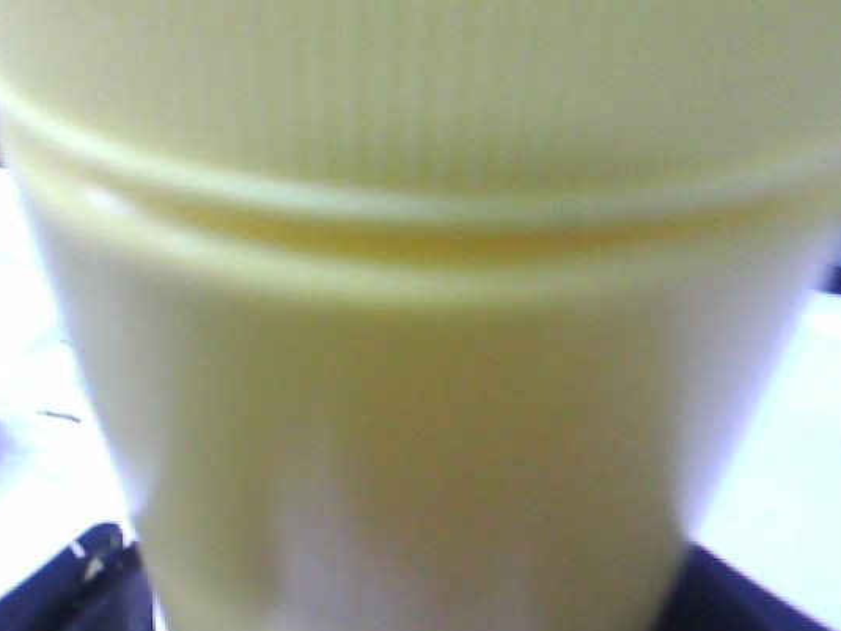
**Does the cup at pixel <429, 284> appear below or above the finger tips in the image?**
above

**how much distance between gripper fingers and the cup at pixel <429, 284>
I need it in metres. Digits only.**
0.053

